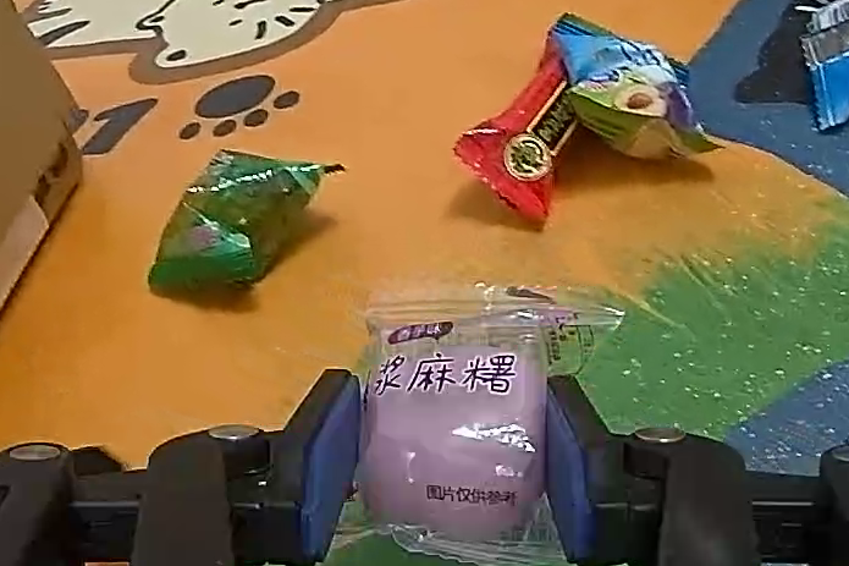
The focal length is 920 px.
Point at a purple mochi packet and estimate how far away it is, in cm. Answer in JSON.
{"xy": [458, 432], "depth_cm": 12.7}
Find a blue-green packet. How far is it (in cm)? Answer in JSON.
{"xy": [623, 89], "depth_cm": 26.2}
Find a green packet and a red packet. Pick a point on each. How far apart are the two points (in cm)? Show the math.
Green packet: at (238, 218), depth ≈ 26.7 cm
Red packet: at (525, 144), depth ≈ 27.2 cm
Offset across the image ≈ 8.8 cm
Depth offset = 27.2 - 26.7 = 0.5 cm
Total distance = √(offset across the image² + depth offset²) = √(8.8² + 0.5²) = 8.8 cm
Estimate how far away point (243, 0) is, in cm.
47.0
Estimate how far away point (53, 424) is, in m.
0.253
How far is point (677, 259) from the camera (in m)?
0.245
